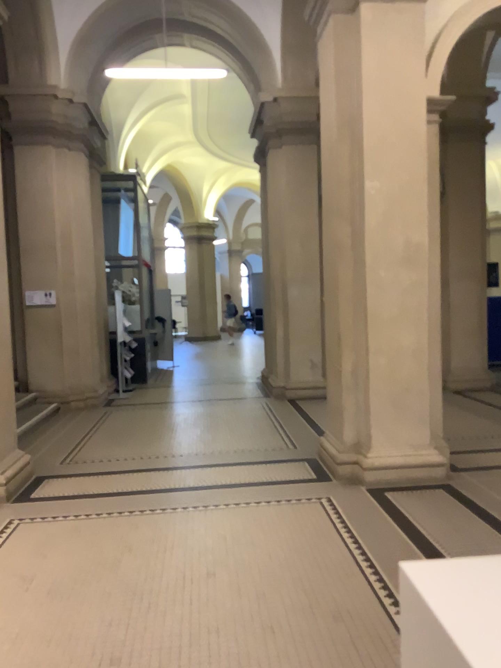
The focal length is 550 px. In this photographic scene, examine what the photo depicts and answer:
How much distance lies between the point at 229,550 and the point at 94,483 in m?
1.71

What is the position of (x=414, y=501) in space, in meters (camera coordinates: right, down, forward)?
(1.26, 1.32, 4.16)

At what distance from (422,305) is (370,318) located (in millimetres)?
454

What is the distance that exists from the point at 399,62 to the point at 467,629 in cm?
450

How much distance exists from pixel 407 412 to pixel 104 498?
2.58 meters

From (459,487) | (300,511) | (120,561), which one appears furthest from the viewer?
(459,487)

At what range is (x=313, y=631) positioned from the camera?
2.58m

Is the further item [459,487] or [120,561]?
[459,487]

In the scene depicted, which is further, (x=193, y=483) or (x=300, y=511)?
(x=193, y=483)

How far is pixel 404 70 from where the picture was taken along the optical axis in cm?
445

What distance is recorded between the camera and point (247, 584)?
3.02m

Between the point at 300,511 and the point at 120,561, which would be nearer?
the point at 120,561

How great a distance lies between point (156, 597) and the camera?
291 centimetres

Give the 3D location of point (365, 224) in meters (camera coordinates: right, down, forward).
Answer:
(0.95, -0.84, 4.48)

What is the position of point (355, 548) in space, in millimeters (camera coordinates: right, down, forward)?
(656, 1375, 3406)

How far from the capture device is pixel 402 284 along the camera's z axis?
455cm

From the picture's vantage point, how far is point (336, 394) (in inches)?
194

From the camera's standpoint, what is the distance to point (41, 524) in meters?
3.90

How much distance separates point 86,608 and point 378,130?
395 centimetres

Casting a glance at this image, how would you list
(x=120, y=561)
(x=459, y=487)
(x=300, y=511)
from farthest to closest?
(x=459, y=487) → (x=300, y=511) → (x=120, y=561)

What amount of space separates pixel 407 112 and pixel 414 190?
25.0 inches

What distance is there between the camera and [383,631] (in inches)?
101

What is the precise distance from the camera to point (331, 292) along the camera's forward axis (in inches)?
191
